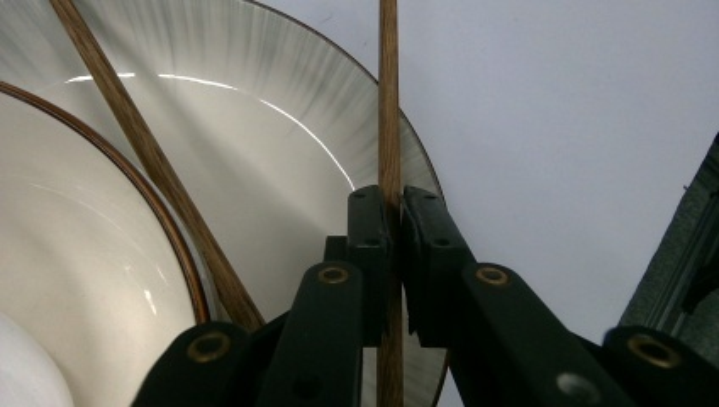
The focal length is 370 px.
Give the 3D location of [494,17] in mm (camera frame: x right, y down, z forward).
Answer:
(65, -89, 176)

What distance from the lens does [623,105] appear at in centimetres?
17.6

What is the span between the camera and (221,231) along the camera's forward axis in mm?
123

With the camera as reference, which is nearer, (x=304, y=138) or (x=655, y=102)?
(x=304, y=138)

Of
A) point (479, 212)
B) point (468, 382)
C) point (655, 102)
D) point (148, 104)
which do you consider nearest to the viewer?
point (468, 382)

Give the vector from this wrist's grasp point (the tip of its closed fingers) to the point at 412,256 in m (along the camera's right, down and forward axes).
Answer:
(0.004, 0.006, -0.028)

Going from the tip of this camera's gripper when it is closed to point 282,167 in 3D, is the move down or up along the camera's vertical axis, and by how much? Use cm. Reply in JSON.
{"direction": "up", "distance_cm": 1.9}

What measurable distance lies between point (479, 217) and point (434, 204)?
0.215ft

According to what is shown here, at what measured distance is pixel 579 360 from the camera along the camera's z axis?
0.166 ft

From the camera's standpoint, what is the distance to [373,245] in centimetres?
7.7

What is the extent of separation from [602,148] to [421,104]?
0.289 feet

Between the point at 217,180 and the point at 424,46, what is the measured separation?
10.7 centimetres

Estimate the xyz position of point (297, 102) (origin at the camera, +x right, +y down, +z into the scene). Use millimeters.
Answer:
(-21, -35, 129)

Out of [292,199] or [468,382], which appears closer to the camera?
[468,382]

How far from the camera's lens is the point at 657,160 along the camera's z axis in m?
0.173

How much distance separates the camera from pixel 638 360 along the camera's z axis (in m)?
0.055

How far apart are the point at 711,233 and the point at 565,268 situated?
1098mm

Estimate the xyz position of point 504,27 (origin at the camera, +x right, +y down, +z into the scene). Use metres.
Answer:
(0.070, -0.084, 0.175)

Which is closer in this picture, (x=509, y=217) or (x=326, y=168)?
(x=326, y=168)

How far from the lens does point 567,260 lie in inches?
6.05

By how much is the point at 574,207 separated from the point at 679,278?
1.012 m

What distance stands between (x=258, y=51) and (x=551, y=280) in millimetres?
143

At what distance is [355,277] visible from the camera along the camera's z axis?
0.230 feet

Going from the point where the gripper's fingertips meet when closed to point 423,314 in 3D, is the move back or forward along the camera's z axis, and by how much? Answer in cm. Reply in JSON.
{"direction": "back", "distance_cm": 3.5}

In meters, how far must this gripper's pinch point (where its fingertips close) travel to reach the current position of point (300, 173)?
0.038

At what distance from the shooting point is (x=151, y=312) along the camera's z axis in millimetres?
105

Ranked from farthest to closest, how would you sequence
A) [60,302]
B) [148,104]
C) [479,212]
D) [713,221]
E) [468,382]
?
1. [713,221]
2. [479,212]
3. [148,104]
4. [60,302]
5. [468,382]
